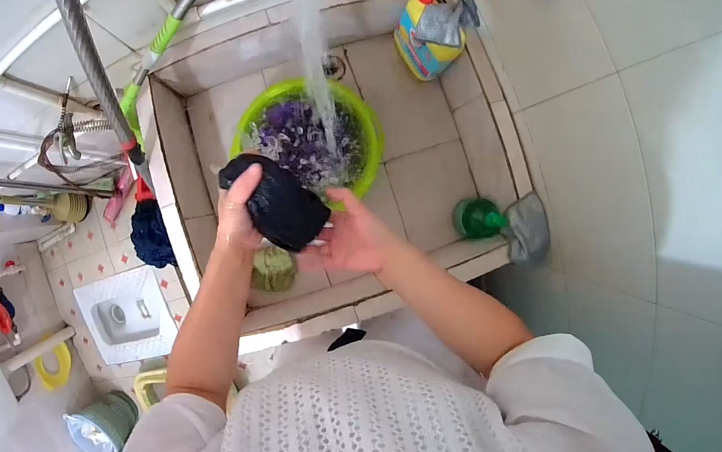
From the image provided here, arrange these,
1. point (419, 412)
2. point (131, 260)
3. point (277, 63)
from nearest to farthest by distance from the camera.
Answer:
point (419, 412) → point (277, 63) → point (131, 260)

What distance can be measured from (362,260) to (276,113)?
35.5 cm

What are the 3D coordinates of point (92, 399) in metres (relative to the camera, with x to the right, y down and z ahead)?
(-1.325, 0.928, 1.096)

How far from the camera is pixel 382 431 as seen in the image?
0.221 m

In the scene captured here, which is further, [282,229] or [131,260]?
[131,260]

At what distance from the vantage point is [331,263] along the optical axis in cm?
44.3

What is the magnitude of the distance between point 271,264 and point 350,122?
33.7 centimetres

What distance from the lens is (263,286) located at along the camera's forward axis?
701mm

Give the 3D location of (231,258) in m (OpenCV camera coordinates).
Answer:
(-0.151, 0.040, 0.369)

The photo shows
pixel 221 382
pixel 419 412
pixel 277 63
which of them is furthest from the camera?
pixel 277 63

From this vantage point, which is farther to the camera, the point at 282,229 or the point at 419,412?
the point at 282,229

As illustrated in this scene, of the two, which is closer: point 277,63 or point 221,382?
point 221,382

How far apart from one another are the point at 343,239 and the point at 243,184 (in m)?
0.152

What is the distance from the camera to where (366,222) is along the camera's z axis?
410 millimetres

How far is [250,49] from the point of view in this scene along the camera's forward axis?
57.4cm

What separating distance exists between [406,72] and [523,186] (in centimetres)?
37.7

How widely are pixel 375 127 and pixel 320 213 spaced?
11.51 inches

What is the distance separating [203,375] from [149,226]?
670 millimetres

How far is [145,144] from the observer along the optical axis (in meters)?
0.501

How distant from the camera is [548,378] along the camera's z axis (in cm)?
22.8

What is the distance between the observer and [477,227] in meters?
0.679

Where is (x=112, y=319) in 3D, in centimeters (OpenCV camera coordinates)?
(-119.0, 49.0, 124.1)

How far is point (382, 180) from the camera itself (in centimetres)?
74.2
